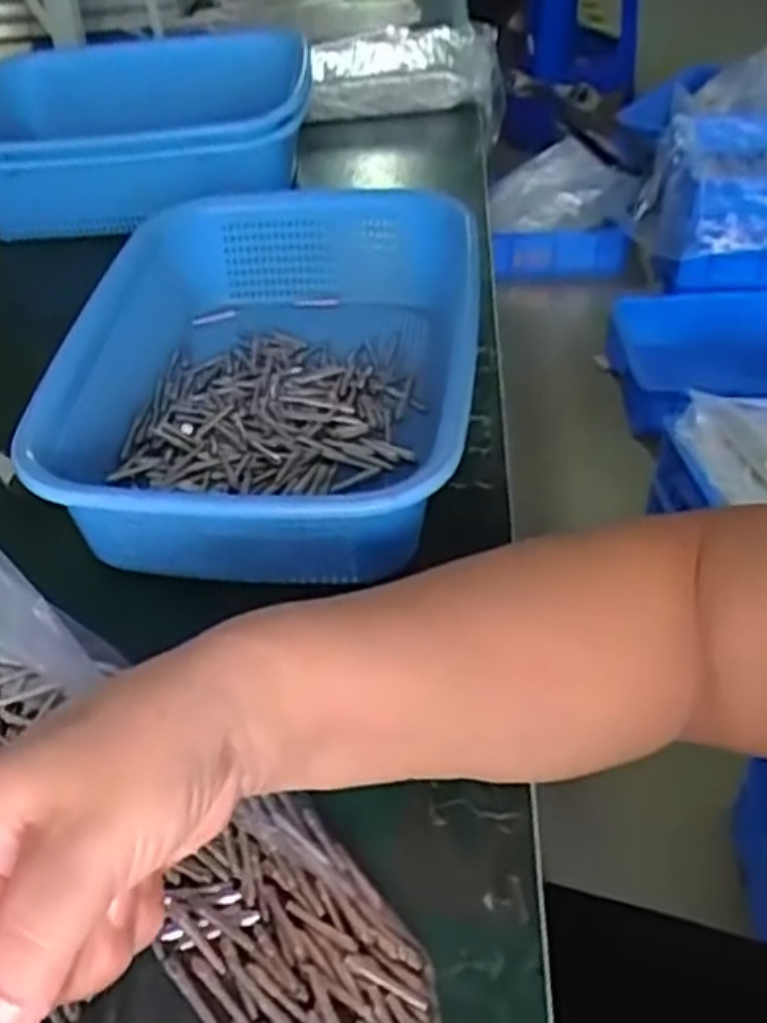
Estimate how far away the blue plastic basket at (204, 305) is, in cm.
50.6
